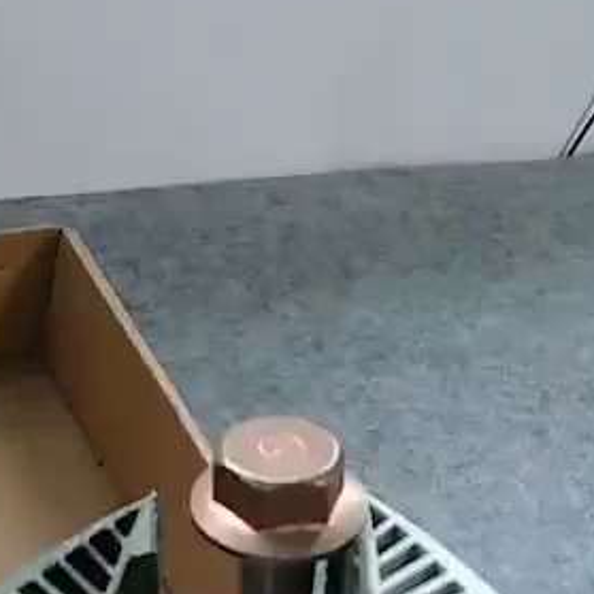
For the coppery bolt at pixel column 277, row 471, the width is 1.5 centimetres.
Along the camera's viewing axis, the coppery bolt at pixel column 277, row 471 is 10.7 centimetres out.
